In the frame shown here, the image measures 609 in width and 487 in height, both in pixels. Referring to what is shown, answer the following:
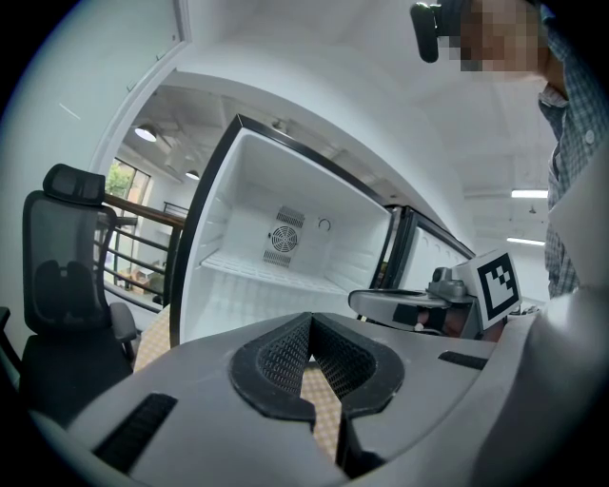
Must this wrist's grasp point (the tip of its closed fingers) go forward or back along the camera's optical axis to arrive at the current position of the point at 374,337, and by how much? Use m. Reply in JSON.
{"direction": "back", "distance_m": 0.043}

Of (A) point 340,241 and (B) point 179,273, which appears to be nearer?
(B) point 179,273

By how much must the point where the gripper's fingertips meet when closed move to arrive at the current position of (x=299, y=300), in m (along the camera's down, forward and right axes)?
(0.152, 0.380, -0.037)

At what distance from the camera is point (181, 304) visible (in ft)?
0.589

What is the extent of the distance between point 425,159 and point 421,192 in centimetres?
57.6

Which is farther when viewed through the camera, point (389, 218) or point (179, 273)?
point (389, 218)

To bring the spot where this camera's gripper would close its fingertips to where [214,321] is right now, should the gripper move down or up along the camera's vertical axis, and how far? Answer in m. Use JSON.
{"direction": "down", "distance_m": 0.147}

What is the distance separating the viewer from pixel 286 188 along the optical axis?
1.224 ft

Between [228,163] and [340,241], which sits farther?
[340,241]

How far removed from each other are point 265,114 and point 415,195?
9.069 feet

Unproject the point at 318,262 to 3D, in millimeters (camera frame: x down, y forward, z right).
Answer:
(73, 505, 39)

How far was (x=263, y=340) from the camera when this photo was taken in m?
0.064

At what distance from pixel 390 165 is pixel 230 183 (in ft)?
5.351

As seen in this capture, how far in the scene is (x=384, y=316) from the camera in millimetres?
137

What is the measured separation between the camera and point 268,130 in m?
0.202

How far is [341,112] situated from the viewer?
104.8cm

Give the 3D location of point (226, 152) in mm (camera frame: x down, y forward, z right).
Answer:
(-139, 184, -124)

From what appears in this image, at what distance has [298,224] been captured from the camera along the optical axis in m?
0.463

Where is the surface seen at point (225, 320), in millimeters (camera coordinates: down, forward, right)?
(208, 326, -220)

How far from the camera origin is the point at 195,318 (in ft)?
0.802

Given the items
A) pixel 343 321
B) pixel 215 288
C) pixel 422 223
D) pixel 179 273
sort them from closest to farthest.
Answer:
pixel 343 321, pixel 179 273, pixel 422 223, pixel 215 288

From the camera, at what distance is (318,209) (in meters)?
0.468

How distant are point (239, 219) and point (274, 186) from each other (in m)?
0.137

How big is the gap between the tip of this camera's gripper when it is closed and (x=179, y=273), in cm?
21.6

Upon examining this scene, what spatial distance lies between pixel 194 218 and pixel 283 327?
0.659ft

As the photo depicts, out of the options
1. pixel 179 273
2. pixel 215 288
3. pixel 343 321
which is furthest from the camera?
pixel 215 288

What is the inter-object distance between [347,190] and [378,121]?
1.668 m
